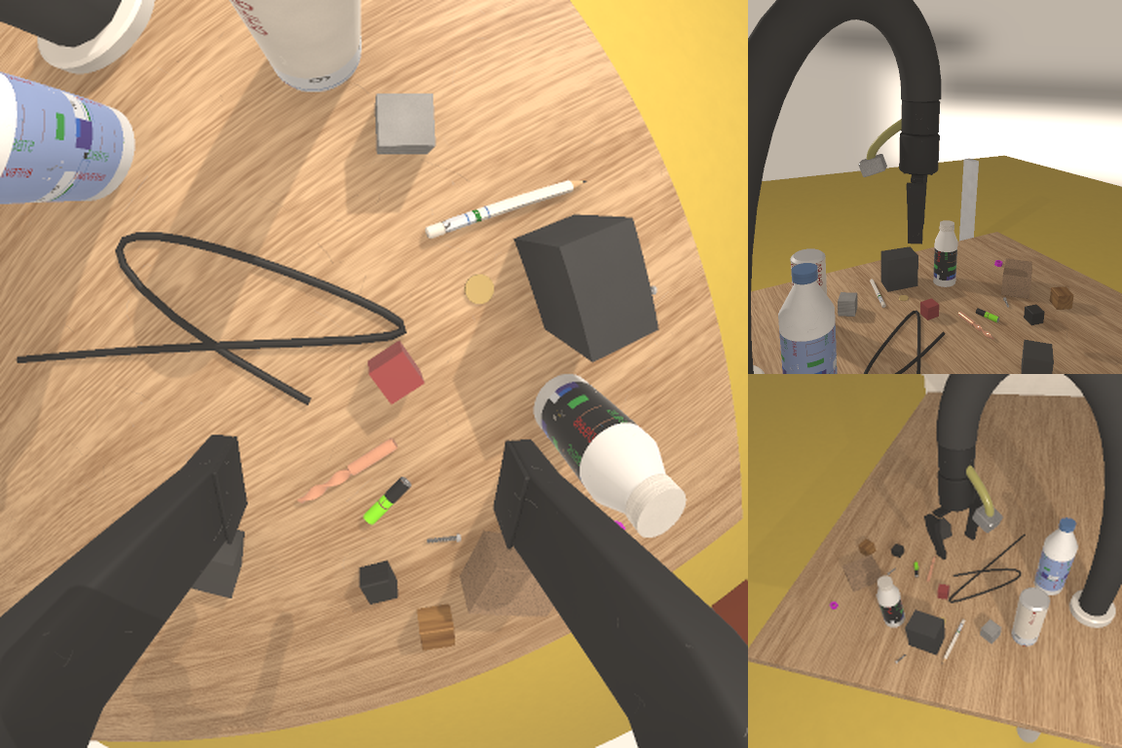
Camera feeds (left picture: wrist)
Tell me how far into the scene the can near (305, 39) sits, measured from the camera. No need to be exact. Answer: Somewhere near 139 mm.
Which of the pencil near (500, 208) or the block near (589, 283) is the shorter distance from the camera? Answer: Going with the block.
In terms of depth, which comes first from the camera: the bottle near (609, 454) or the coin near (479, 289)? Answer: The bottle is in front.
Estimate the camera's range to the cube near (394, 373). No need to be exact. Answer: That's 256 mm.
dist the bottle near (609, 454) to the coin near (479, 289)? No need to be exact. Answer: It's about 126 mm.
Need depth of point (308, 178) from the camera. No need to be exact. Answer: Depth: 237 mm.
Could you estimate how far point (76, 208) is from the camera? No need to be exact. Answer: 234 mm from the camera.
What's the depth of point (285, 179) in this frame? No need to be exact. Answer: Looks like 237 mm.
